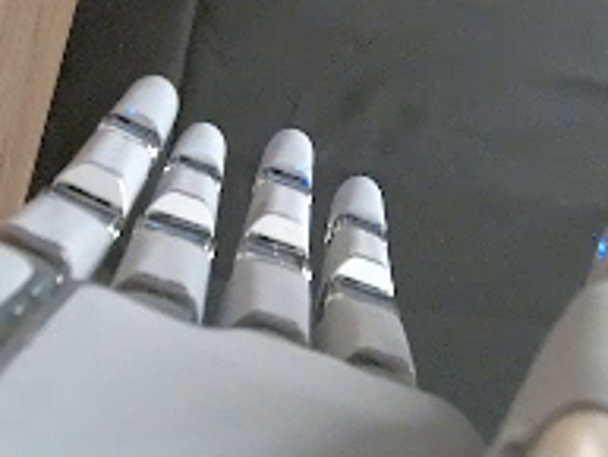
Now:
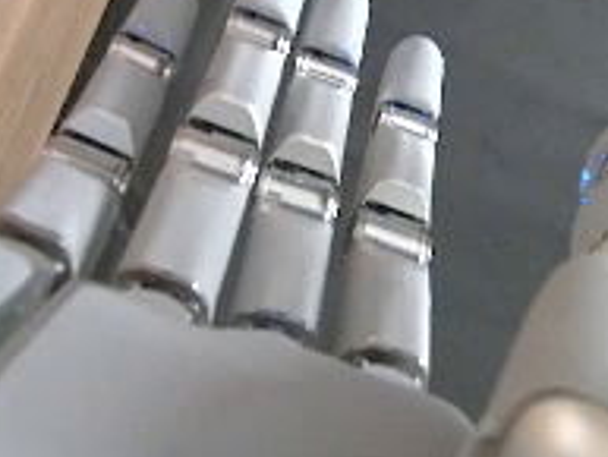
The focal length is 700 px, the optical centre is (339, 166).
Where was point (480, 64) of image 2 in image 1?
[446, 51]
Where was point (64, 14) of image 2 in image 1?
[18, 74]
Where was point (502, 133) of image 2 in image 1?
[481, 116]
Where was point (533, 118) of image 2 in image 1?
[510, 94]
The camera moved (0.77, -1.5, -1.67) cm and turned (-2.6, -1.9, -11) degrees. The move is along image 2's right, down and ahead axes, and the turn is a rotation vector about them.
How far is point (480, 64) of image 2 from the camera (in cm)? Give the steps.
Match in image 1: (446, 51)
Lens distortion: small, but non-square pixels can throw off triangulation
Depth by eye ~ 59.4 cm
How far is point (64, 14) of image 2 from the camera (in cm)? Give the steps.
Match in image 1: (18, 74)
Lens distortion: small, but non-square pixels can throw off triangulation
Depth by eye ~ 43.3 cm
